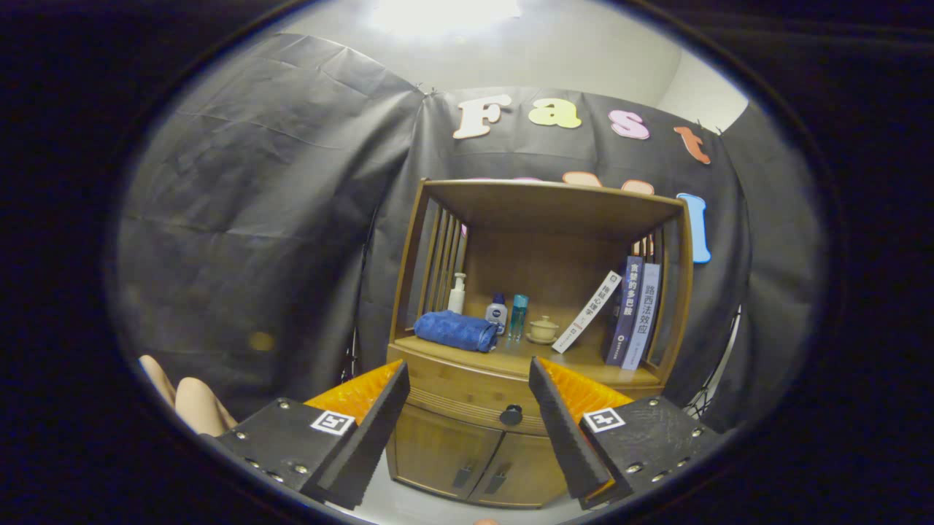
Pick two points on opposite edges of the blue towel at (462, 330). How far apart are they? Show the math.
Physical size ≈ 17.1 cm
Edges: (417, 320), (496, 339)
Apparent size = sqrt((496 - 417)^2 + (339 - 320)^2) = 81 px
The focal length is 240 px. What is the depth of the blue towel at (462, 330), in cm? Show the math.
Distance = focal length * physical size / apparent size = 240 * 17.1 / 81 = 50.7 cm
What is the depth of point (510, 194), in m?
0.47
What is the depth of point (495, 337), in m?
0.54
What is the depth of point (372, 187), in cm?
80.5
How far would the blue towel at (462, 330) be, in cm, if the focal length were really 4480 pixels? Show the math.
Distance = focal length * physical size / apparent size = 4480 * 17.1 / 81 = 945.8 cm
